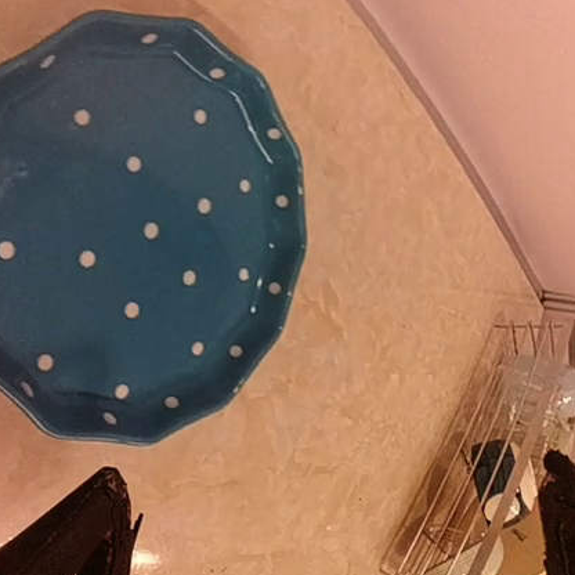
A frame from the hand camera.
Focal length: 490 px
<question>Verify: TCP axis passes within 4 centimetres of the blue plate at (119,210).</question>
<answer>No.</answer>
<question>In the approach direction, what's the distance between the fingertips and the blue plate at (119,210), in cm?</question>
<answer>I'd say 13.0 centimetres.</answer>
